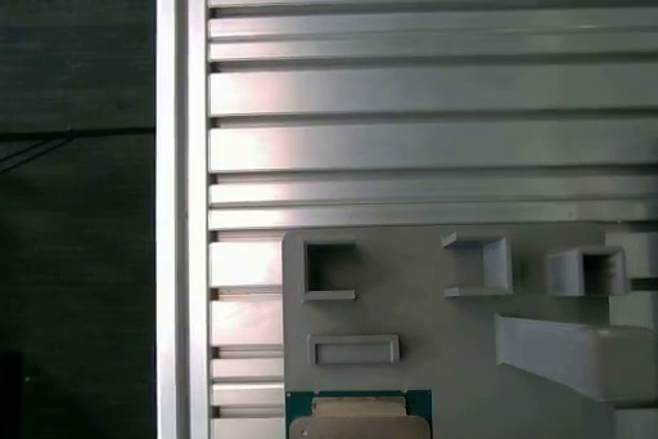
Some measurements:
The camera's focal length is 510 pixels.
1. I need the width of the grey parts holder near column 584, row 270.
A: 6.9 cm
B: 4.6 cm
B
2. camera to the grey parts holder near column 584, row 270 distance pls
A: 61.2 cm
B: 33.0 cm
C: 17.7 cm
B
